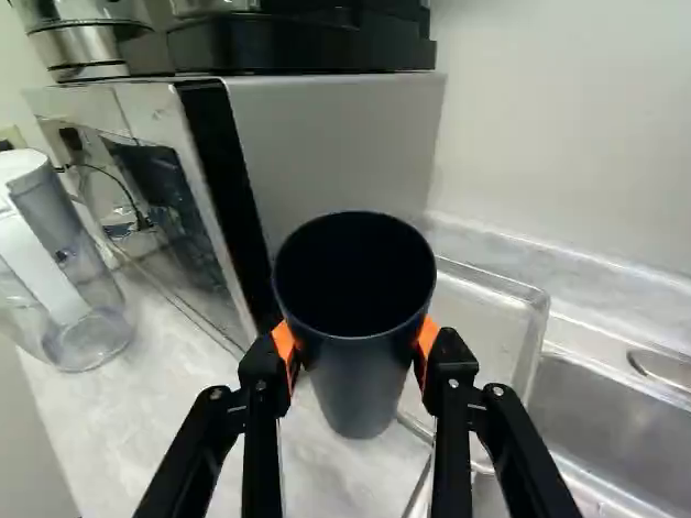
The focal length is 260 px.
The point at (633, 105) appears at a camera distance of 32.0 centimeters.
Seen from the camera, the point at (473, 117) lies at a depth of 43.9 centimeters.
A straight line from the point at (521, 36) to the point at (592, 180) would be 22.9 centimeters long.
